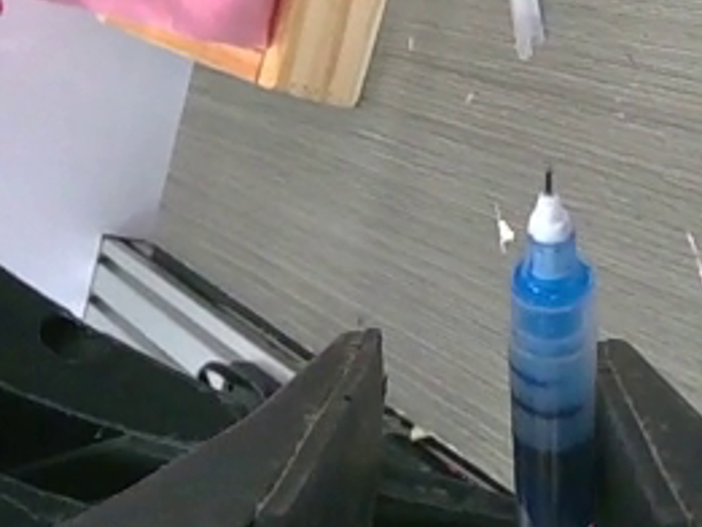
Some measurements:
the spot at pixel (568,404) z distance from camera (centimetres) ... 11.7
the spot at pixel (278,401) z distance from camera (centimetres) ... 11.6
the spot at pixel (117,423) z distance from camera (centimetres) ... 15.0
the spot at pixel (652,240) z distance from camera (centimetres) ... 38.9
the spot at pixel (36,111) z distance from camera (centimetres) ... 71.5
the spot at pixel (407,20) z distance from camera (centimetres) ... 52.5
